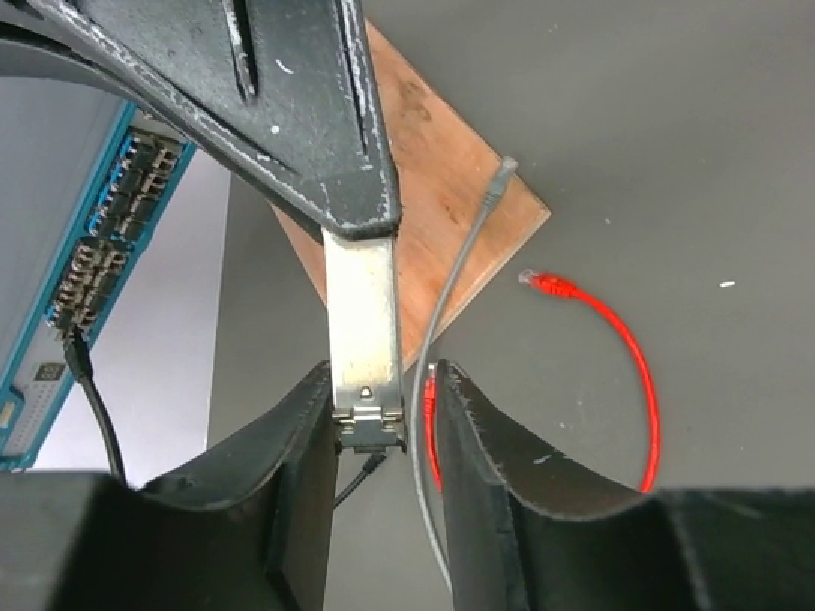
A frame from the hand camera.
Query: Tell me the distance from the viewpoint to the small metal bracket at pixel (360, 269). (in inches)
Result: Approx. 4.6 inches
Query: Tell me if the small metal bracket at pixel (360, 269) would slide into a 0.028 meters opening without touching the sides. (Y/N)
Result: Y
